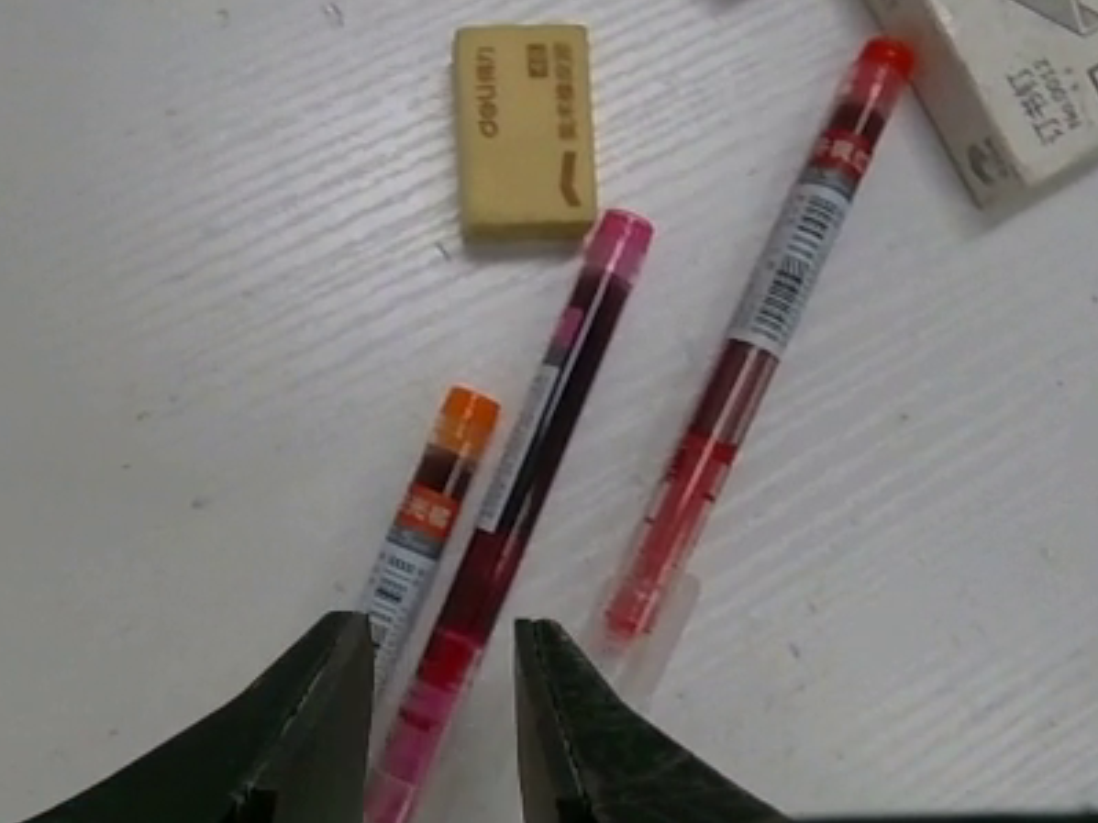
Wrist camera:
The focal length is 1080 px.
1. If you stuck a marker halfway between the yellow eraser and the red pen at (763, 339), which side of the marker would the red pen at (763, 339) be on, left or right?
right
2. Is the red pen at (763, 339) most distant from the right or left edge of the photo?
left
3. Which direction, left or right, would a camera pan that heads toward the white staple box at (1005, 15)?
right
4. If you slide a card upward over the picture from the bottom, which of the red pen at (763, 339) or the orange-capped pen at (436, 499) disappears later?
the red pen
